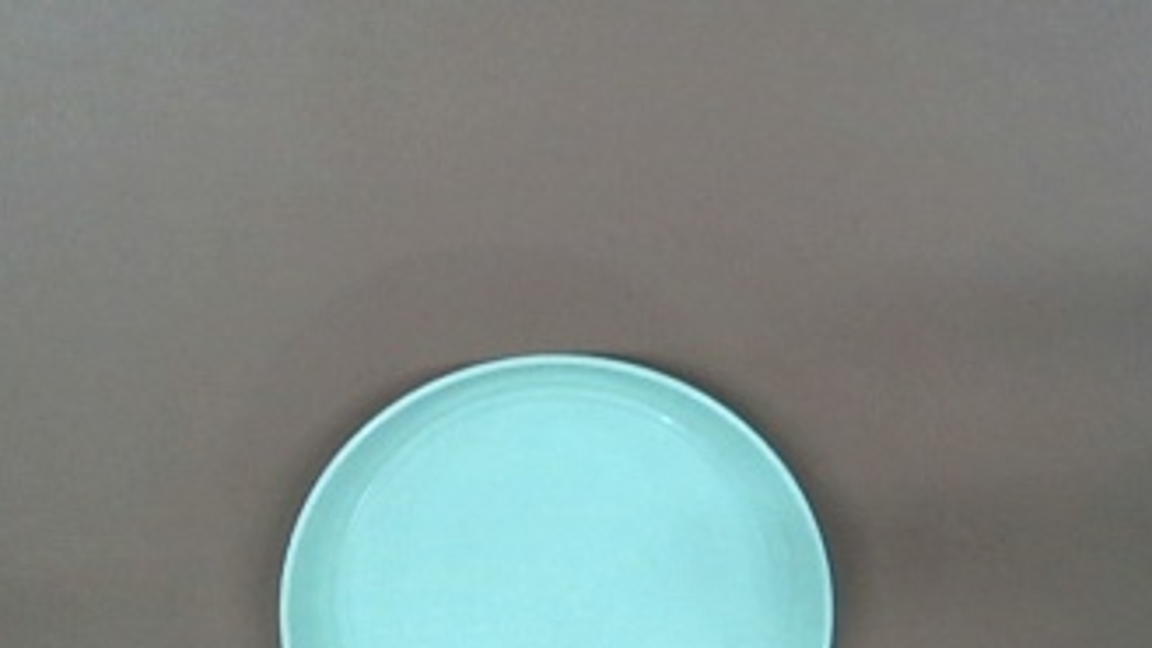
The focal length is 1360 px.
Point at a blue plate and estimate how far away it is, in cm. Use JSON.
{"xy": [554, 611], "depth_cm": 51.1}
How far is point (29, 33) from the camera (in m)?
0.460
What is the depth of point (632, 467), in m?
0.498
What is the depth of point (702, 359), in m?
0.491
